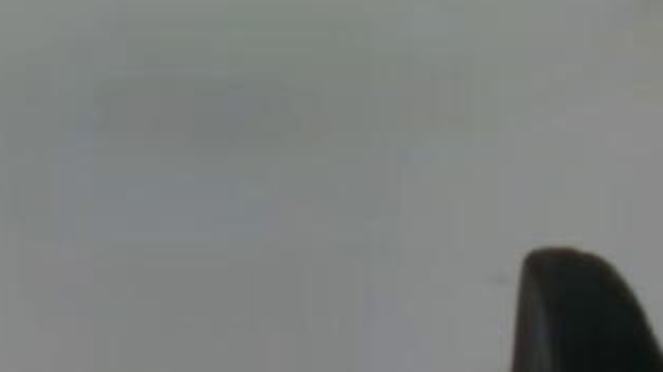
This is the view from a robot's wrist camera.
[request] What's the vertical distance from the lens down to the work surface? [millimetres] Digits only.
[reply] 477
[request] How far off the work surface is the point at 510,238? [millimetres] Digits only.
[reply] 0
